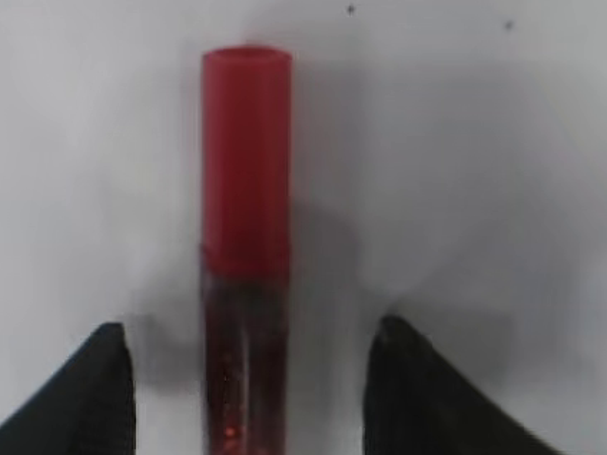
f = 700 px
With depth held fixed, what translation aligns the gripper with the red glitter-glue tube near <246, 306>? 0.0in to the right and 0.6in up
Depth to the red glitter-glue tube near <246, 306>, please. 4.1in
